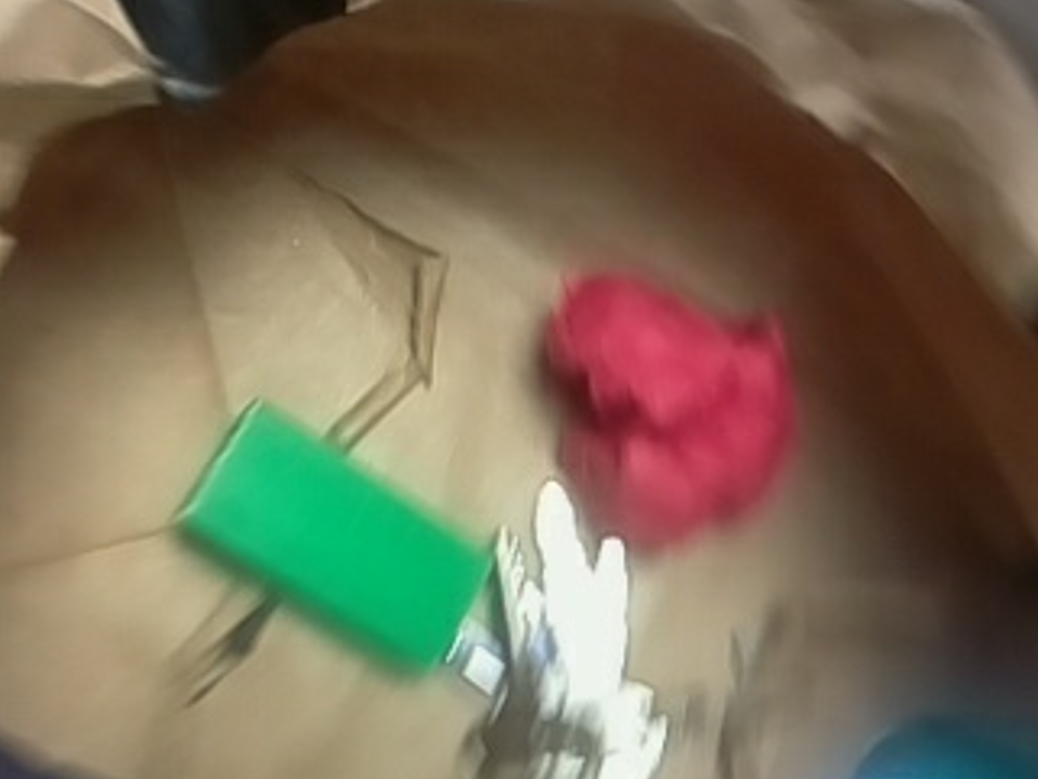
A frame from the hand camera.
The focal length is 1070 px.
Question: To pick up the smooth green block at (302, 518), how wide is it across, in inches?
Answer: around 1.2 inches

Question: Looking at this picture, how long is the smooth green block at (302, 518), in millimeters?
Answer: around 61 millimeters

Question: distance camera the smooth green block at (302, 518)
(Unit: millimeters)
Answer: around 218 millimeters

